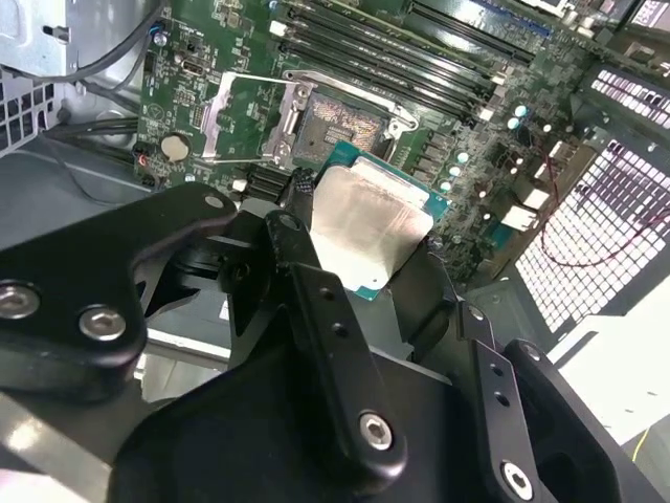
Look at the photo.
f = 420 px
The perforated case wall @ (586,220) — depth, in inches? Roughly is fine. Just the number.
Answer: 11
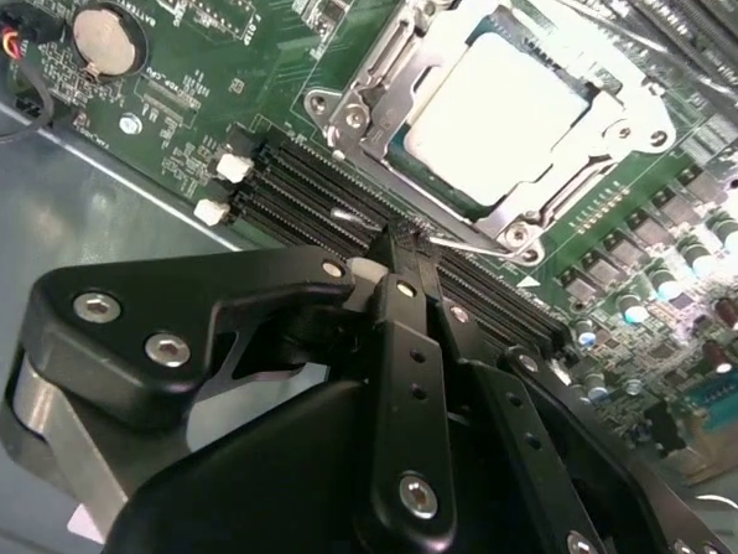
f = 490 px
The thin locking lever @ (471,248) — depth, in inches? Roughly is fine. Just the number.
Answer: 7
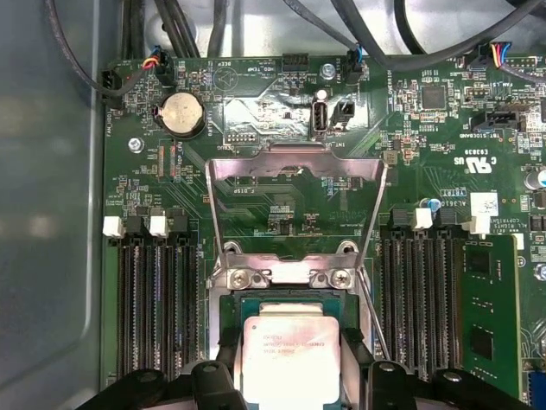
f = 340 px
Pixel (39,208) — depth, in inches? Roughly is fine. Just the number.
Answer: 5
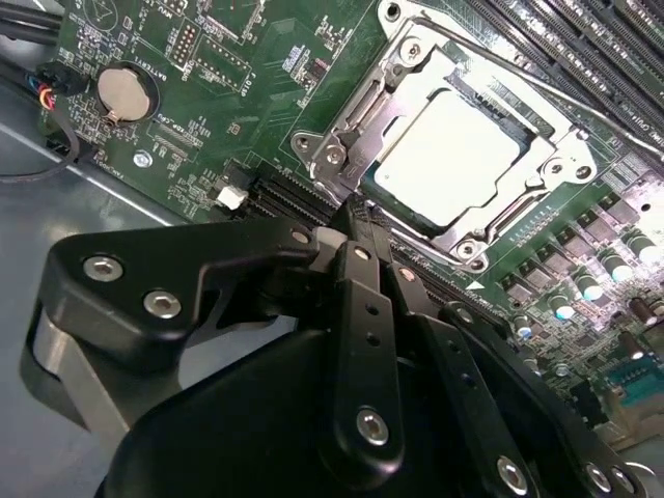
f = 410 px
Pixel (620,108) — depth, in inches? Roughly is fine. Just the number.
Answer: 6
